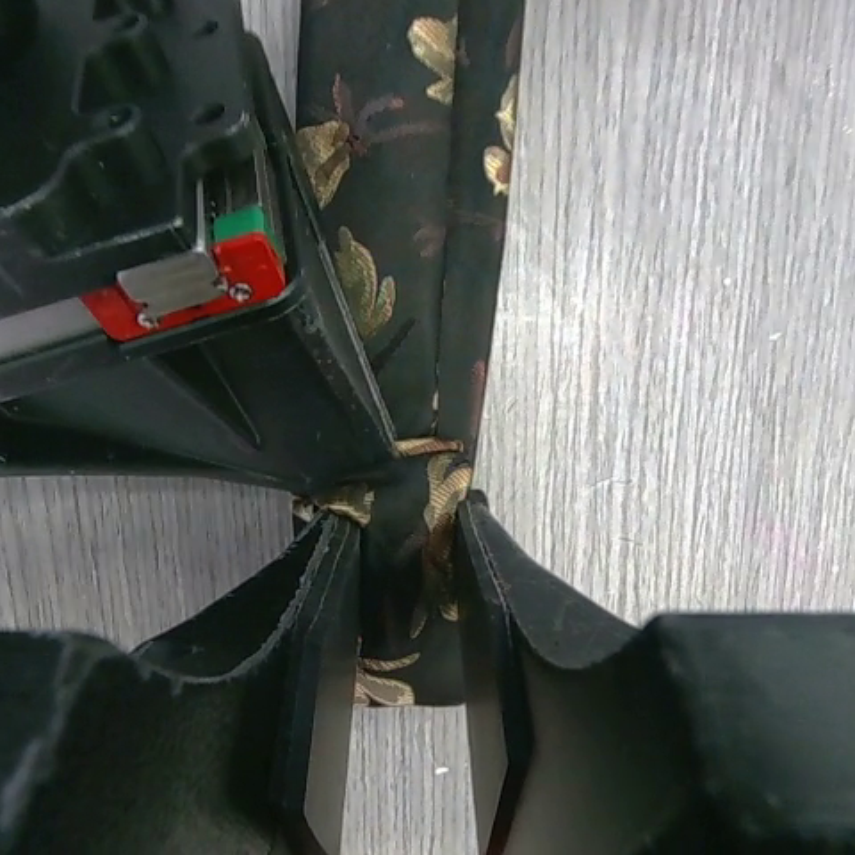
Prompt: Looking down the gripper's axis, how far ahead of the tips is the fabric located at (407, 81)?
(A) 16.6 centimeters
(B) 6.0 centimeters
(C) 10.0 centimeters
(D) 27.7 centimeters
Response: B

